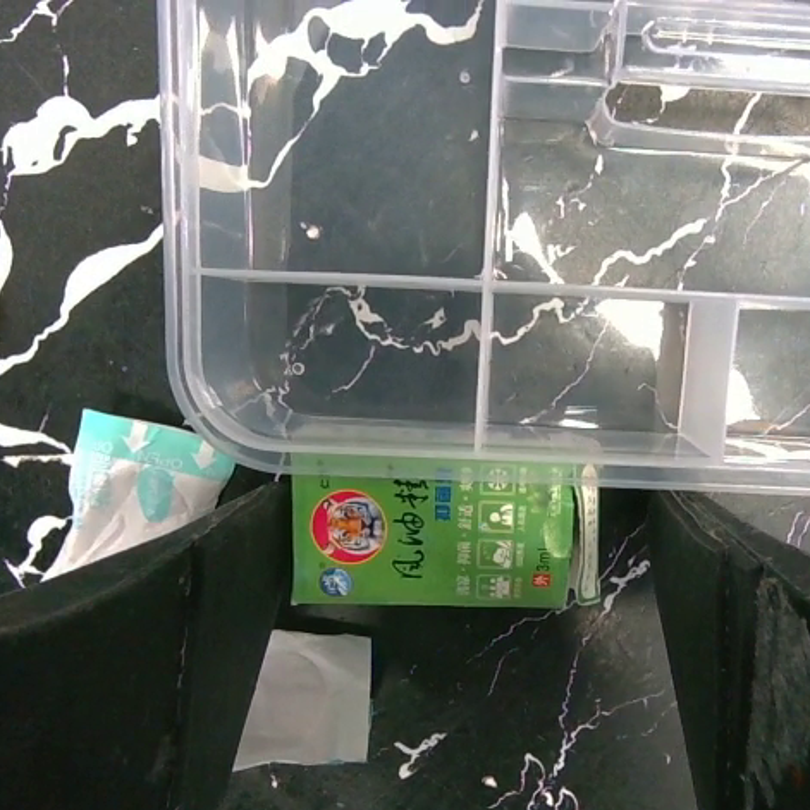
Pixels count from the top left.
To slide the white paper slip horizontally in the image until it touches the teal sachet located at column 126, row 499, which way does the white paper slip move, right or left? Left
If the white paper slip were nudged slightly to the right in the image, would the gap between it and the teal sachet located at column 126, row 499 in the photo shrink? No
